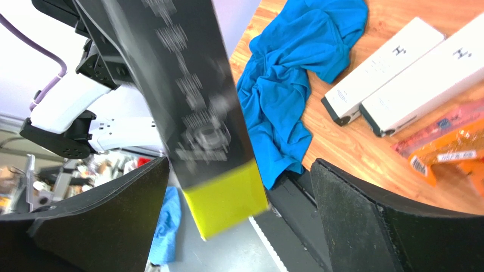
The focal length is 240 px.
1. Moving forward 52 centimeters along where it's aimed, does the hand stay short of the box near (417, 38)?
No
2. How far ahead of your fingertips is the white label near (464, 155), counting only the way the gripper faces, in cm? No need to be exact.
7 centimeters
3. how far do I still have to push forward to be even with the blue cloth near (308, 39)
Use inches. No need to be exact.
15 inches
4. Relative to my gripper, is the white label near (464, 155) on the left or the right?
Right
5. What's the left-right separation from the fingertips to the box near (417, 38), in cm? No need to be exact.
25 centimeters right
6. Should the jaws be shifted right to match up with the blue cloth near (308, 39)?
Yes
